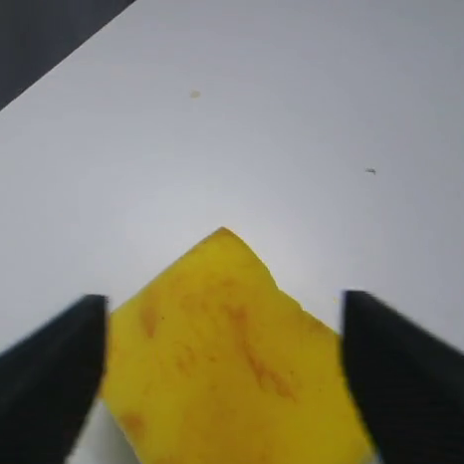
jaw tips to the yellow sponge at (223, 385) forward along the tool axis	0.076 meters
shift to point the fingers at the yellow sponge at (223, 385)	left 0.000 meters, down 0.074 meters
